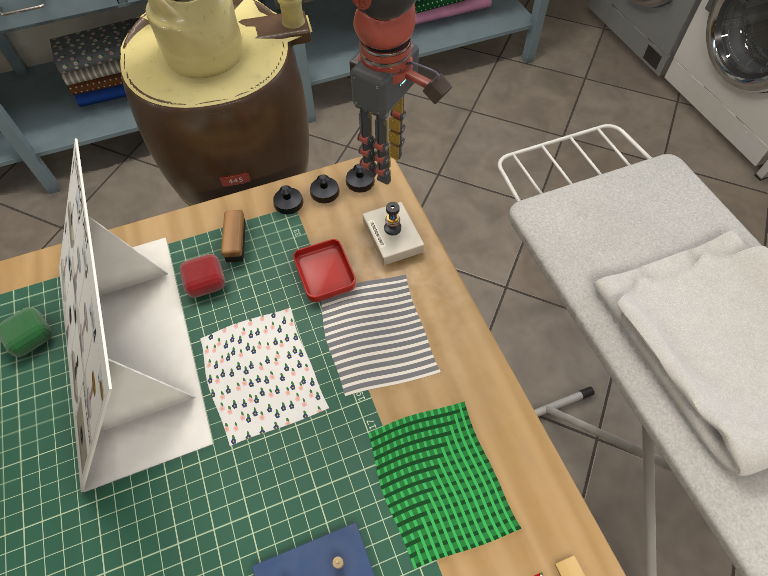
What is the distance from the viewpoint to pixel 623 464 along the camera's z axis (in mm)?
1641

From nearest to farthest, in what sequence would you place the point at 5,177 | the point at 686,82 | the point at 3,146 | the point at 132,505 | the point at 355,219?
the point at 132,505 → the point at 355,219 → the point at 3,146 → the point at 5,177 → the point at 686,82

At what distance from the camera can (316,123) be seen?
95.45 inches

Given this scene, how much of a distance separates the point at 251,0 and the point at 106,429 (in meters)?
0.921

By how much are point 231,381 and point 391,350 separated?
0.865 feet

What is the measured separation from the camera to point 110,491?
0.808 m

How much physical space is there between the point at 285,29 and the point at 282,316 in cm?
62.1

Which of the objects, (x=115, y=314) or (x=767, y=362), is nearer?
(x=767, y=362)

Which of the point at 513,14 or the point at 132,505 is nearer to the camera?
the point at 132,505

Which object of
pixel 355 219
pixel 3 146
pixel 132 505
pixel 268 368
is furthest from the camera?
pixel 3 146

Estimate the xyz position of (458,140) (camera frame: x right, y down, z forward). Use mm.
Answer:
(316, -626, 2359)

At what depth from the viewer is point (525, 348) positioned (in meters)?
1.843

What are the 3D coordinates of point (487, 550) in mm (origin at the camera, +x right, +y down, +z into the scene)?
(142, 360, 761)

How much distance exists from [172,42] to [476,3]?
6.128 feet

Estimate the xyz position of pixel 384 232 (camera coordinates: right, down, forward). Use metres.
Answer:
(0.001, -0.102, 1.017)

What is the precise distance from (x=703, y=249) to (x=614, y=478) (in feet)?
3.007

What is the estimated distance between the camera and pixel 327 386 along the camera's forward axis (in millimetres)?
890

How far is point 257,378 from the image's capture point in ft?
2.946

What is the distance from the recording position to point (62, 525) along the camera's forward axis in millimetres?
785

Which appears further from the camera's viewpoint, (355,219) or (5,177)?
(5,177)

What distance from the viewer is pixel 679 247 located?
97.7cm

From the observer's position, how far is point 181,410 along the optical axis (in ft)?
2.850

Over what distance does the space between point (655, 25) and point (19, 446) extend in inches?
108.88
